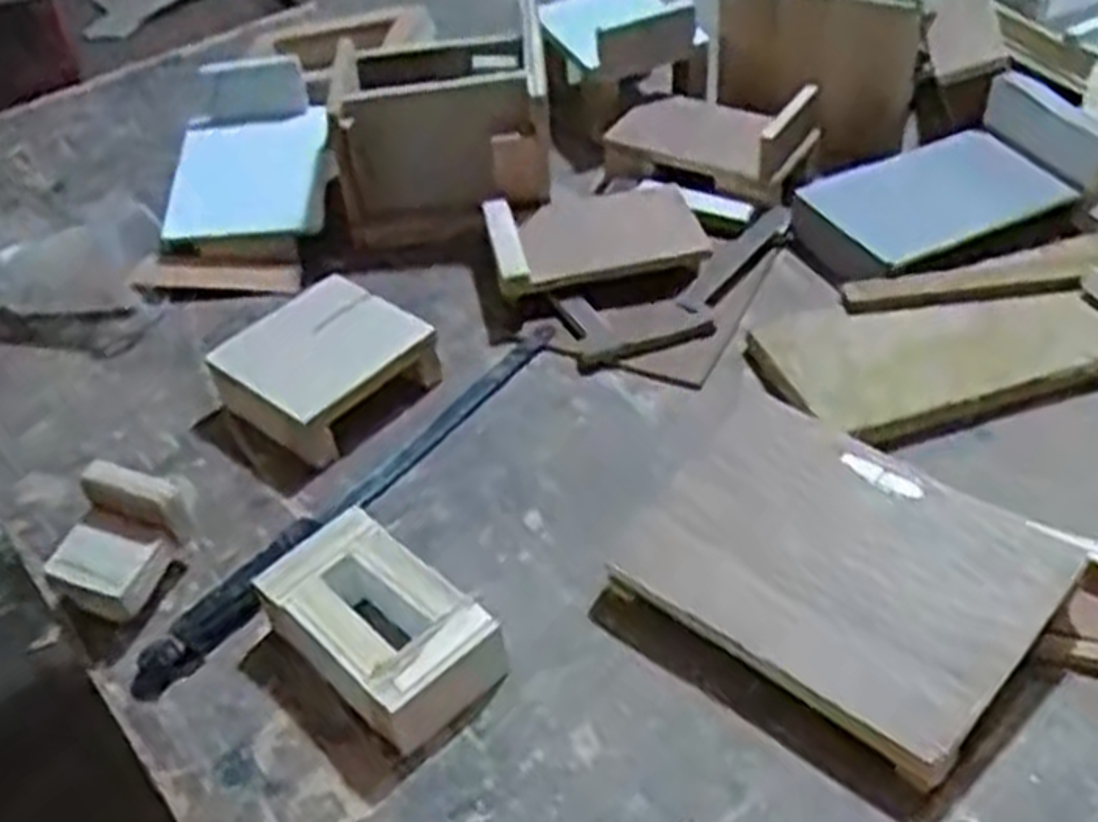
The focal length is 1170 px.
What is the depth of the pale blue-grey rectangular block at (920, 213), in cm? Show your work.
Edge pixels: (797, 241), (1057, 176)
Real size ≈ 17.1 cm
Size in the image = √((1057 - 797)² + (241 - 176)²) = 268 px
Distance from the camera = focal length × real size / size in the image = 1170 × 17.1 / 268 = 74.7 cm
